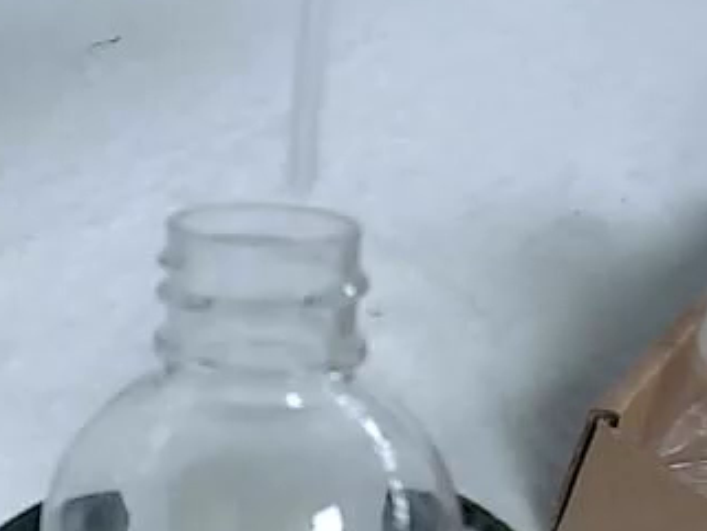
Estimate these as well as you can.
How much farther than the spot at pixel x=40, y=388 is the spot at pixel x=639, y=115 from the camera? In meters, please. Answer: 0.088 metres
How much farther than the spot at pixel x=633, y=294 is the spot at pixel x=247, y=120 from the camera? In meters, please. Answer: 0.050 metres
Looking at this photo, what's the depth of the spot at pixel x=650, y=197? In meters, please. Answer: 0.311 metres
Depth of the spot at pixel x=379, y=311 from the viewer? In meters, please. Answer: 0.270 metres
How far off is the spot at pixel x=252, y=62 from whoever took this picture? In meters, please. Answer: 0.354 metres
